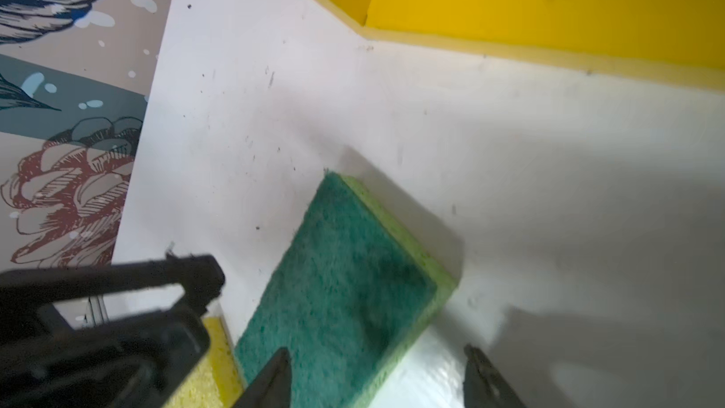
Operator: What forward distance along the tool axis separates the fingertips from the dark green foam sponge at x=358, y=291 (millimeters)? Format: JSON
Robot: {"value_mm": 26}
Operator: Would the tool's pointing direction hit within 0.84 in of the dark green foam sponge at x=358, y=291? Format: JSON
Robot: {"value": true}
